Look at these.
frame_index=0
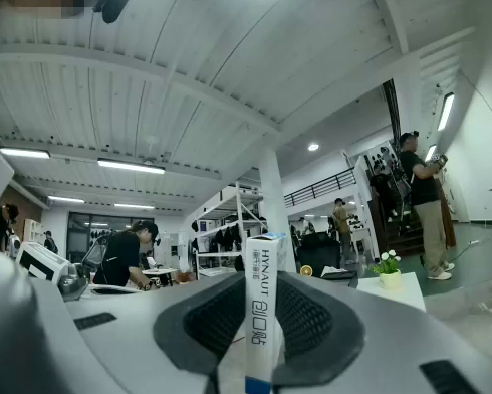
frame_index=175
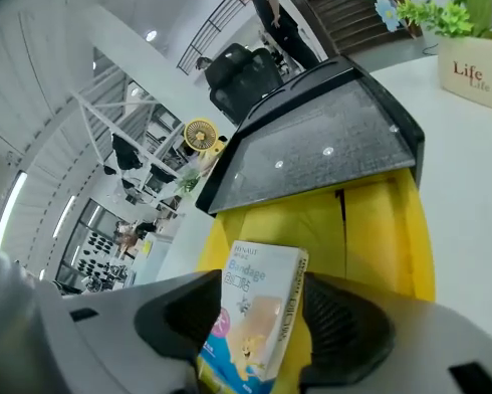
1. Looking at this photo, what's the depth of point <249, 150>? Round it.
Approximately 0.2 m
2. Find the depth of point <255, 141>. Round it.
Approximately 0.2 m
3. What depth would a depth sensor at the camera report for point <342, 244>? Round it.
Approximately 0.1 m
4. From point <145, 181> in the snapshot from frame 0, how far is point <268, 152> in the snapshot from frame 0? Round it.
Approximately 3.3 m
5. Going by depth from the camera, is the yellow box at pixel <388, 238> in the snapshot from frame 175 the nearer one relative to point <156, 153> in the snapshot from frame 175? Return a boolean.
True
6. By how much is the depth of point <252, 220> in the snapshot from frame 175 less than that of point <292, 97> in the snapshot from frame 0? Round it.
1.6 m
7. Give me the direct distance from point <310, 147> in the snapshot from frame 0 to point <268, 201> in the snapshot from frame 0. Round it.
Approximately 6.4 m
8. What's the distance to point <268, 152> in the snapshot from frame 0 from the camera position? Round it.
Approximately 2.5 m
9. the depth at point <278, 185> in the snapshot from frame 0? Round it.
Approximately 2.3 m
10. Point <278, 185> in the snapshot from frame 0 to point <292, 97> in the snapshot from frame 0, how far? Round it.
Approximately 1.3 m
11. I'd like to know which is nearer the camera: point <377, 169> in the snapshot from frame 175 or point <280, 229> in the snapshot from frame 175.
Point <377, 169> in the snapshot from frame 175
